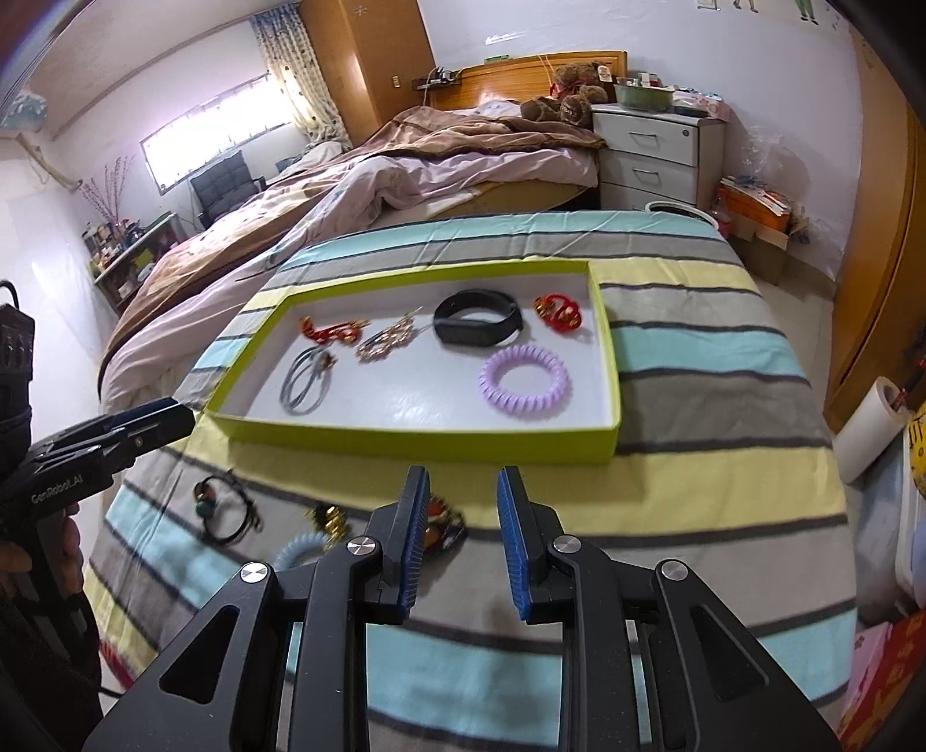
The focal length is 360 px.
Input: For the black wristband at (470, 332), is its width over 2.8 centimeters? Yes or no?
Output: Yes.
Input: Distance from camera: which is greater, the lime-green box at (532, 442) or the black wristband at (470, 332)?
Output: The black wristband.
